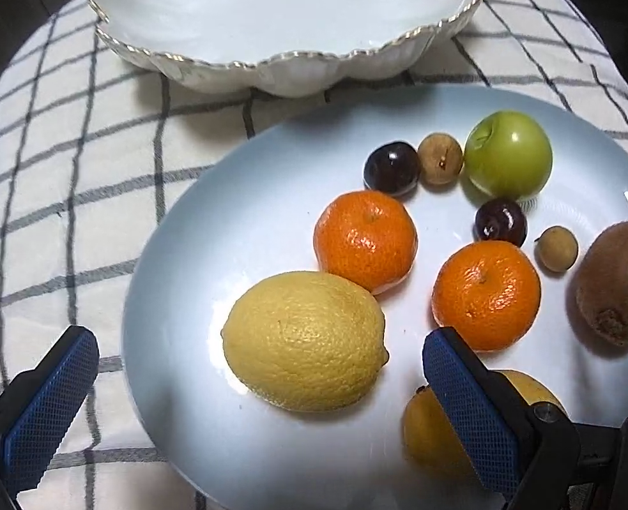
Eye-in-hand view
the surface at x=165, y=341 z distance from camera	6.6 inches
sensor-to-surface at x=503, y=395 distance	3.2 inches
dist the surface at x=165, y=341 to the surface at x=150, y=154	4.9 inches
